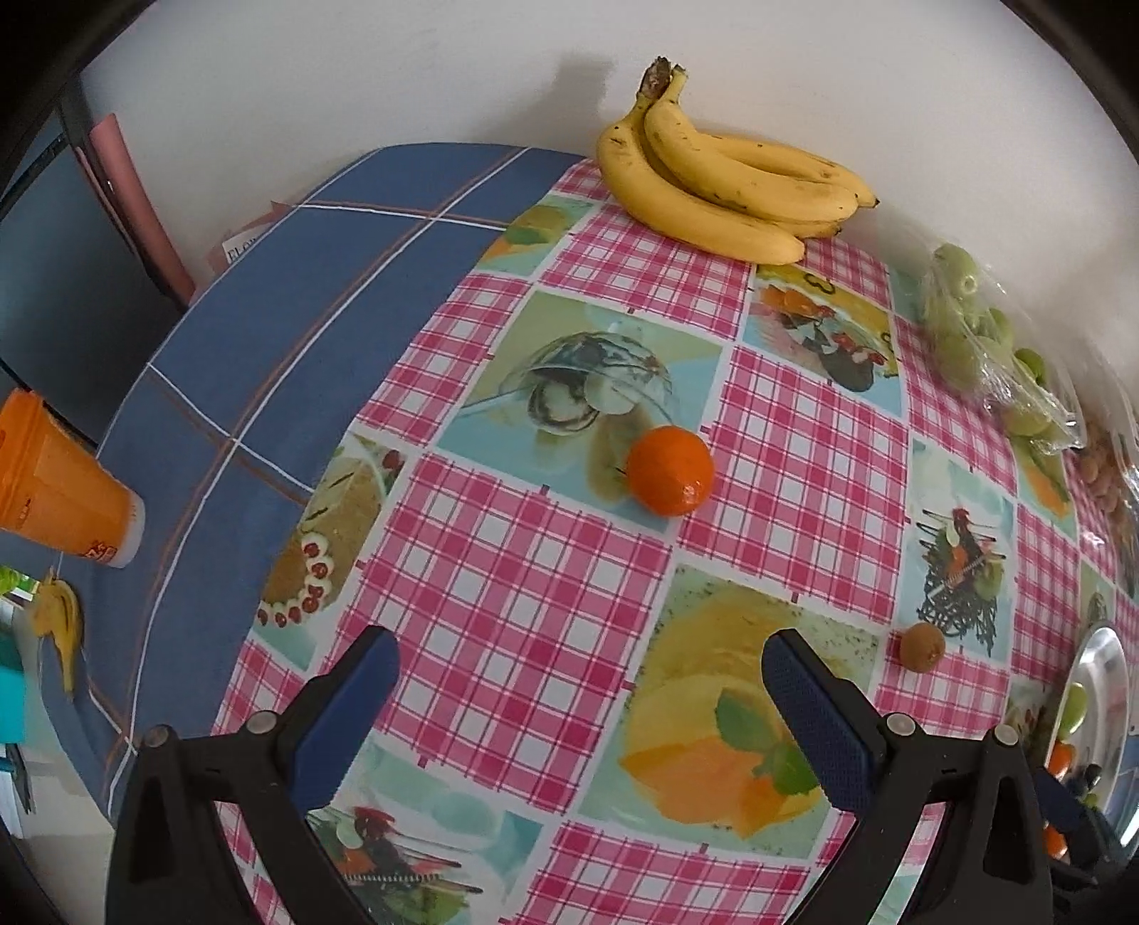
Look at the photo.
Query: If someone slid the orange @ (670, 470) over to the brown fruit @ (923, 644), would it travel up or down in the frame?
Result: down
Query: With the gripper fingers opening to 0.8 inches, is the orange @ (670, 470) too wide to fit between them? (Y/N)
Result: Y
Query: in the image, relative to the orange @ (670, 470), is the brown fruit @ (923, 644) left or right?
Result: right
